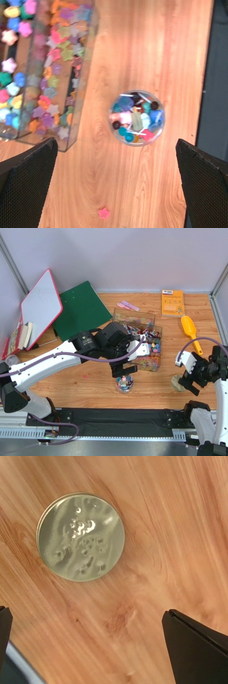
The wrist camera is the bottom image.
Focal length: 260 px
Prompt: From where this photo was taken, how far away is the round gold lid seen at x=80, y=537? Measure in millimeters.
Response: 247 millimeters

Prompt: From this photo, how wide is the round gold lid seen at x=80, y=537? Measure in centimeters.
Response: 8.4 centimeters

